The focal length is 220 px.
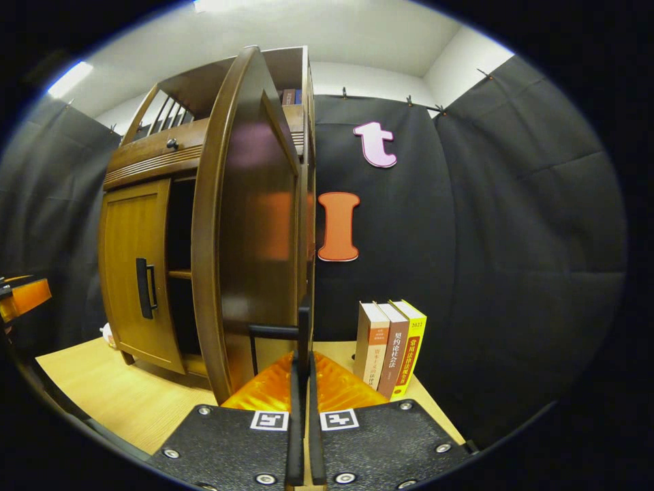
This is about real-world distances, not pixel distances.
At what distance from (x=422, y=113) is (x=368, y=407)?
1374mm

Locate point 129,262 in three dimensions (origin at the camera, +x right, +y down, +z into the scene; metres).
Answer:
(-0.479, 0.044, 0.368)

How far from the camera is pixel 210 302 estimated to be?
10.2 cm

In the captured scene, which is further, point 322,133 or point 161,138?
point 322,133

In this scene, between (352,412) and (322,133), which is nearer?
(352,412)

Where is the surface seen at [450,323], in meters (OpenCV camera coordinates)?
(0.622, 0.422, 0.889)

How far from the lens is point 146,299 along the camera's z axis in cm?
33.5

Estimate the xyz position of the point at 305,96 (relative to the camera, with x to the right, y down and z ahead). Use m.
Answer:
(-0.035, -0.388, 0.389)

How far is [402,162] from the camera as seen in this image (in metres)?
0.93

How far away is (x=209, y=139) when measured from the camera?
10.4 centimetres

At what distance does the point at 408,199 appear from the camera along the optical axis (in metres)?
0.93

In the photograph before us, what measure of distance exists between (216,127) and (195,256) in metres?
0.09

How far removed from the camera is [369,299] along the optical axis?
930 millimetres

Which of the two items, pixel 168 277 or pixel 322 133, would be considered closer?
pixel 168 277

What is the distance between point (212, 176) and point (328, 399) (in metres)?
0.14

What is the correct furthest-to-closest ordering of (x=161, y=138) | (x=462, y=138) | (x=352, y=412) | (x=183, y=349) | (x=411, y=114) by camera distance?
(x=411, y=114), (x=462, y=138), (x=183, y=349), (x=161, y=138), (x=352, y=412)

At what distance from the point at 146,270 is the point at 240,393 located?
0.42 m

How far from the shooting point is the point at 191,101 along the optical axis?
0.62m

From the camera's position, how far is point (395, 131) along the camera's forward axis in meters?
0.94

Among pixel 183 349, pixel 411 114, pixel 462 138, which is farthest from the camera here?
pixel 411 114

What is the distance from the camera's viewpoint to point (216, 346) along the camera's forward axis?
0.327 feet

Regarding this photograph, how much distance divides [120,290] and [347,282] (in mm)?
847

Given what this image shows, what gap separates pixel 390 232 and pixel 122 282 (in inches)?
39.05
